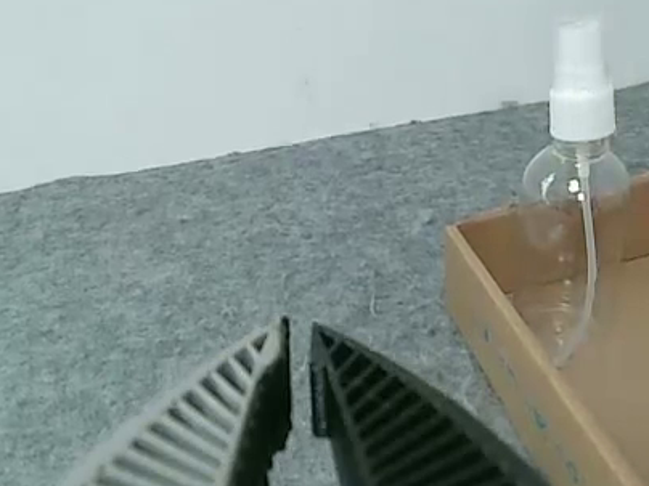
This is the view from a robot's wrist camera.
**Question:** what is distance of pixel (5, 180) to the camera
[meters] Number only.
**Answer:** 0.426

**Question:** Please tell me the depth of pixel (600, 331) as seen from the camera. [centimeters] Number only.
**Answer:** 28.3

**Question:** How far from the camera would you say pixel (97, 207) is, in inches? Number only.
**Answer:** 14.1

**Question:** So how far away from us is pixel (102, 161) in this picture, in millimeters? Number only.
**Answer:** 432

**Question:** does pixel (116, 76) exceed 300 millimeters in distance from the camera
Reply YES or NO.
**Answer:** YES

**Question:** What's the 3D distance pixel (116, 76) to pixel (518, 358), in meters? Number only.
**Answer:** 0.275

